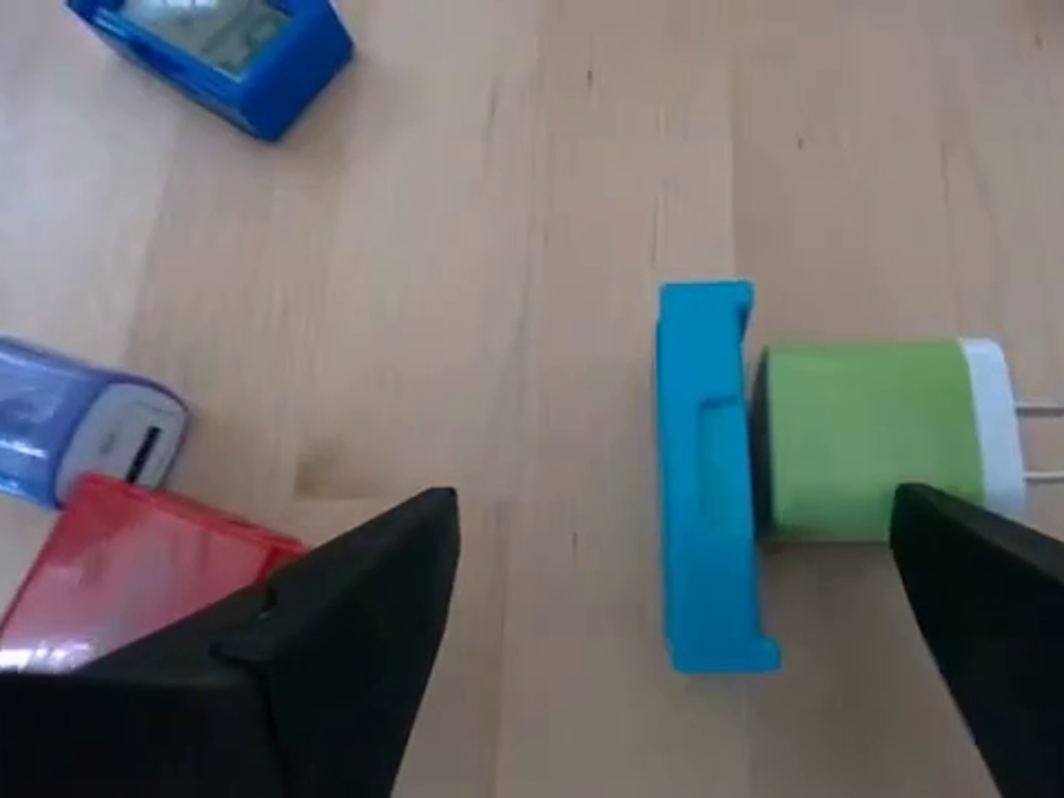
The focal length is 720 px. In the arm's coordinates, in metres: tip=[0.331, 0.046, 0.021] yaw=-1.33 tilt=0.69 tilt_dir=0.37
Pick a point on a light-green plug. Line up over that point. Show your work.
Light-green plug: at (801, 440)
Going straight down, the gripper lands at: (689, 520)
Error right in the image ≈ 0.019 m
Error up in the image ≈ 0.014 m
Image right, in the arm's axes = (cos(yaw), sin(yaw)) = (cos(-1.33), sin(-1.33)) = (0.238, -0.971)
Image up, in the arm's axes = (-sin(yaw), cos(yaw)) = (0.971, 0.238)
Move = error right × image right + error up × image up = 0.019 × (0.238, -0.971) + 0.014 × (0.971, 0.238) = (0.018, -0.015) m
Goal = tip + move = (0.331, 0.046) + (0.018, -0.015) = (0.349, 0.031) m
Distance to move = √(0.018² + (-0.015)²) = 0.023 m
Lined up before the move (within 0.02 m)? 0.023 ≥ 0.02, so no
